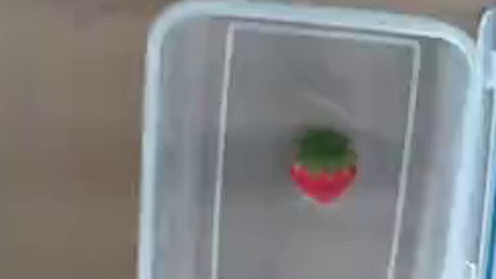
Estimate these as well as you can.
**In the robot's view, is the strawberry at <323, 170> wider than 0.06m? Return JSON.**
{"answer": false}

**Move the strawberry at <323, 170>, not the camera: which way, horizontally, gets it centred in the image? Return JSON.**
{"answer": "left"}

